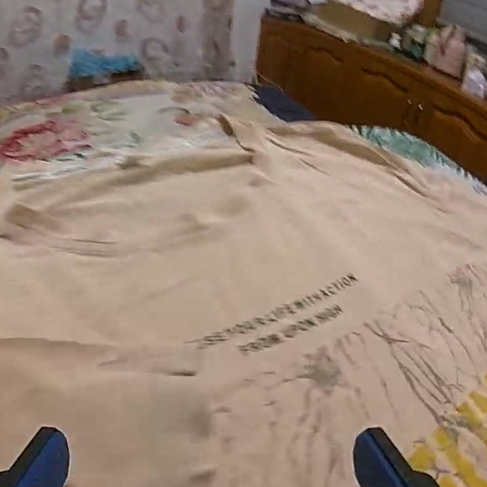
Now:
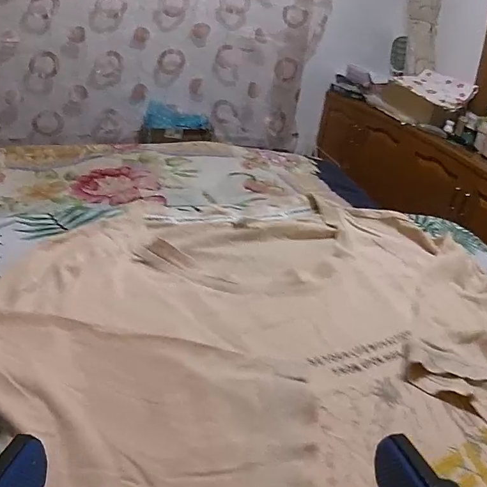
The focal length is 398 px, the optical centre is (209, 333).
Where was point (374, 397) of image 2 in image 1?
[303, 382]
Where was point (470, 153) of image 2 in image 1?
[419, 66]
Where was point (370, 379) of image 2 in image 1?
[296, 354]
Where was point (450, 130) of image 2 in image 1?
[396, 44]
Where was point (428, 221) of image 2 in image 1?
[374, 133]
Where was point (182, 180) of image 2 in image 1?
[109, 125]
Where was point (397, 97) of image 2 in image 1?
[337, 15]
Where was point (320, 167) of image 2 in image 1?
[259, 93]
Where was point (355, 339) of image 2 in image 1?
[275, 296]
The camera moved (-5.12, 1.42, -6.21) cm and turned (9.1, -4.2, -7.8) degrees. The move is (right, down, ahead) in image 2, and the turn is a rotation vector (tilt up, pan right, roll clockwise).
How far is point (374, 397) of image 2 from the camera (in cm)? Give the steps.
In image 1: (303, 382)
Lens distortion: too large to triangulate
Depth by eye ≈ 21.6 cm
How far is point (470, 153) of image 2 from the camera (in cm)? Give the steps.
In image 1: (419, 66)
Lens distortion: too large to triangulate
Depth by eye ≈ 132.3 cm
